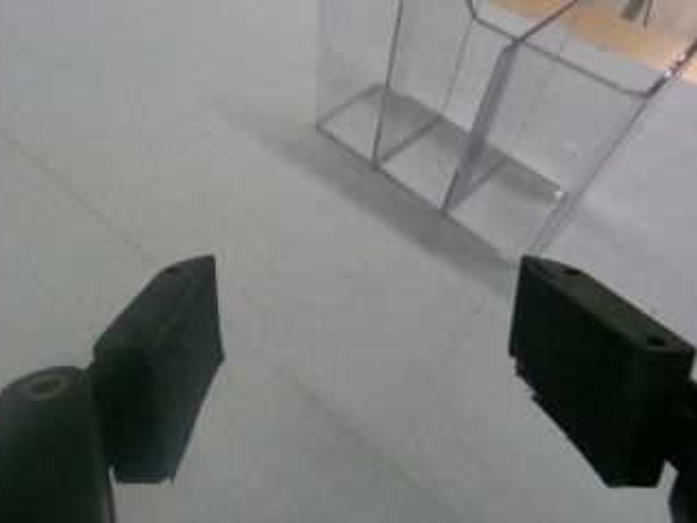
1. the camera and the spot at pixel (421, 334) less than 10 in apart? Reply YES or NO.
YES.
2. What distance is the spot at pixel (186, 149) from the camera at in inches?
9.1 in.
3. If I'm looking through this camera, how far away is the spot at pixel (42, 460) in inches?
2.0 in.
